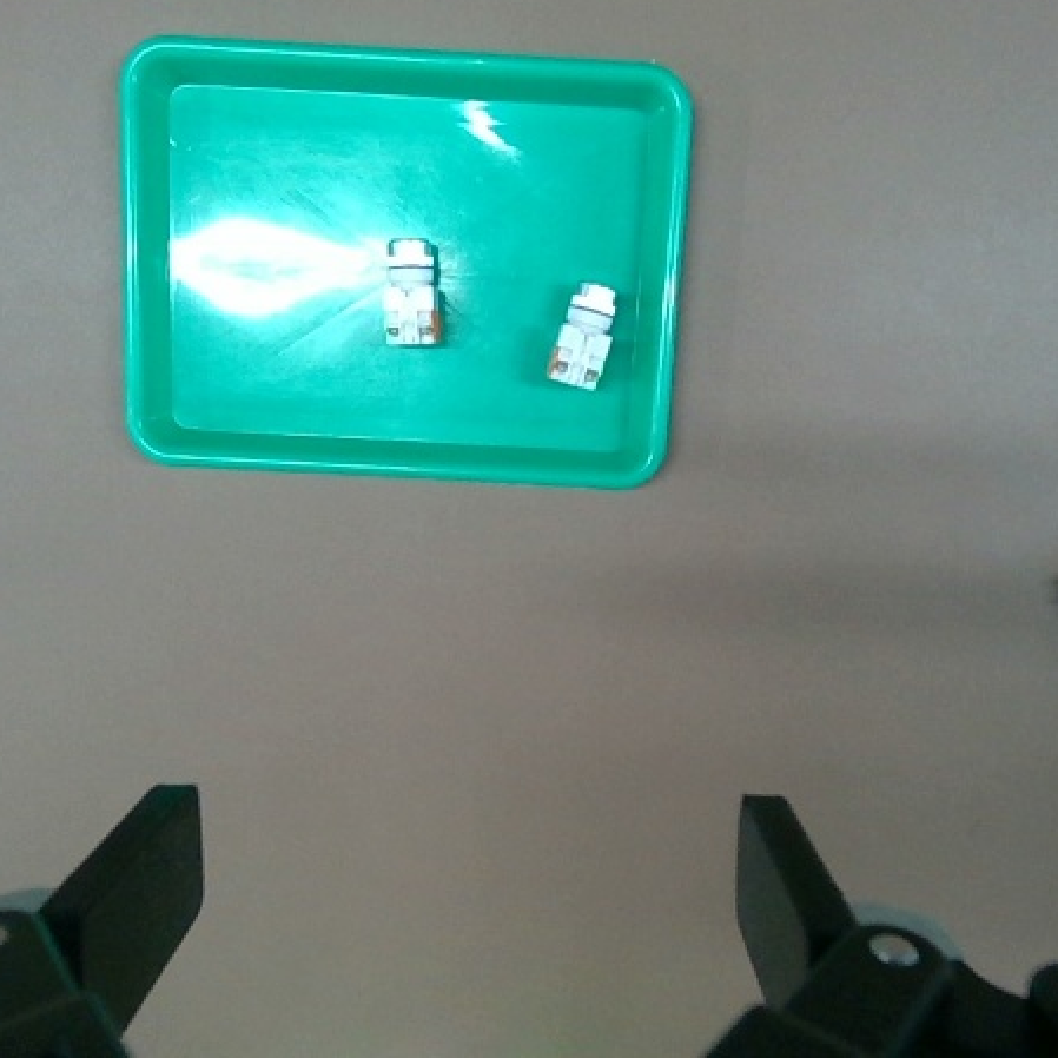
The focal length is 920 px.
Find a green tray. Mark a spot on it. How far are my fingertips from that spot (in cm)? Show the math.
Where the fingertips would meet: at (470, 847), depth ≈ 16.4 cm
Green tray: at (276, 161), depth ≈ 56.2 cm
Forward = object depth - fingertip depth = 56.2 - 16.4 = 39.8 cm
Right of the fingertips ≈ -14.5 cm
Down from the fingertips ≈ -27.3 cm
Straight-line distance = √(forward² + right² + down²) = √(39.8² + (-14.5)² + (-27.3)²) = 50.4 cm
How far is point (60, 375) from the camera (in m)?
0.583
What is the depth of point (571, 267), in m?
0.576
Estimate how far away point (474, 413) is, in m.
0.591
